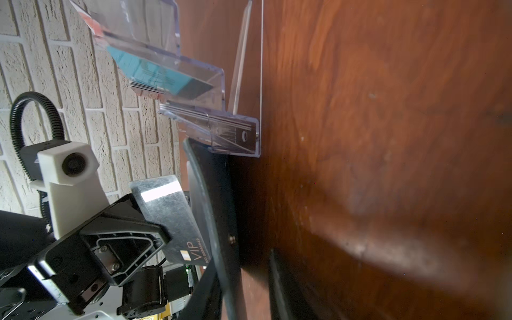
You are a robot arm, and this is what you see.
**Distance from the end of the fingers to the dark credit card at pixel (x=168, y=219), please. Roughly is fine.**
roughly 4 inches

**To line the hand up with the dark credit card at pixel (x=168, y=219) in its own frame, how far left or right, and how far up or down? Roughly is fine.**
left: 3 inches, down: 1 inch

